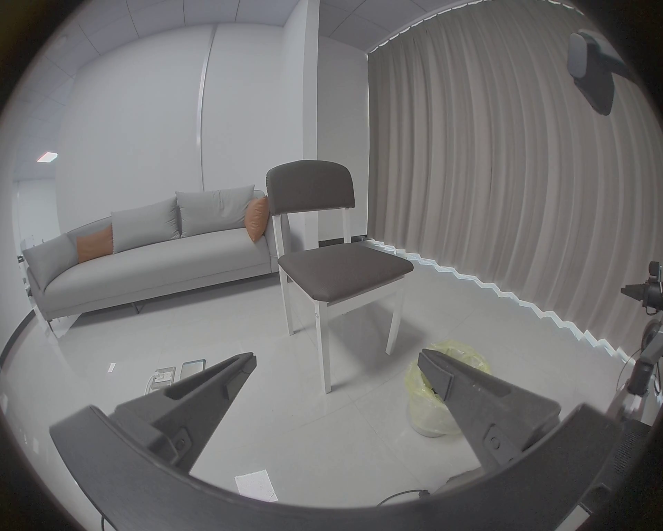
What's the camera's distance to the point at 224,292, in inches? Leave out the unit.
49.1
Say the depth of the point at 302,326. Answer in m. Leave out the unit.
0.940
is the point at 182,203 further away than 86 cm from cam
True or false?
True
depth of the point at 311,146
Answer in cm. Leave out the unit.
116.1
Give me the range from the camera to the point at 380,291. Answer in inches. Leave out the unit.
21.3
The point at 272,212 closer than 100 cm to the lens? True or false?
True
